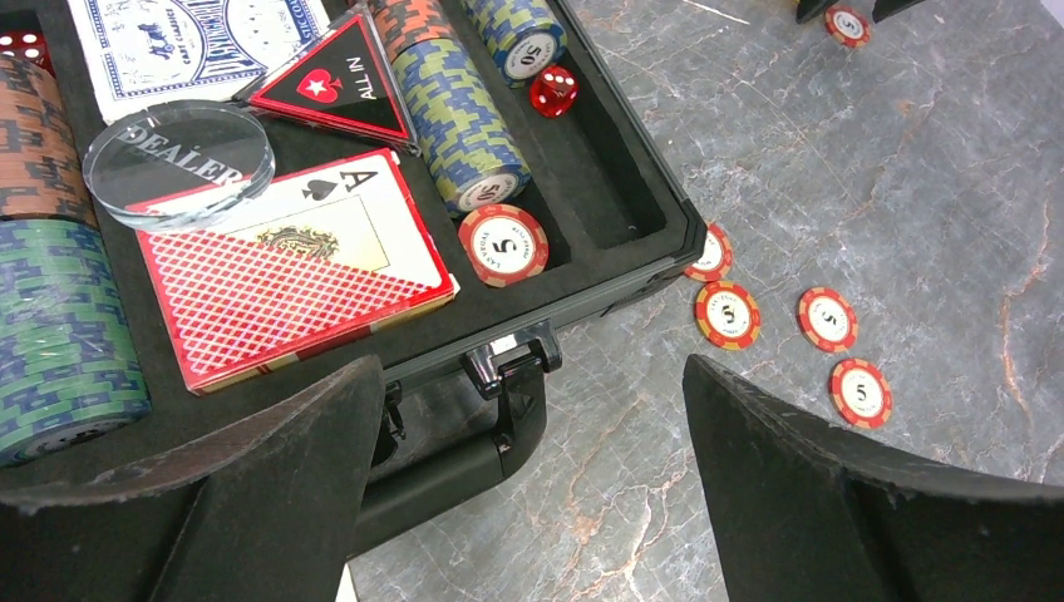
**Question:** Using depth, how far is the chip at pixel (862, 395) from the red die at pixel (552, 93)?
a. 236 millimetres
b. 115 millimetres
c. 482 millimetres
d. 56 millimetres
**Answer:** a. 236 millimetres

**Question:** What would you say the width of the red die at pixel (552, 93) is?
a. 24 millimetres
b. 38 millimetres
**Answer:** a. 24 millimetres

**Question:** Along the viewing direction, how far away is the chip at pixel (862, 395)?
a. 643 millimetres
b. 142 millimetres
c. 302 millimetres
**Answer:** c. 302 millimetres

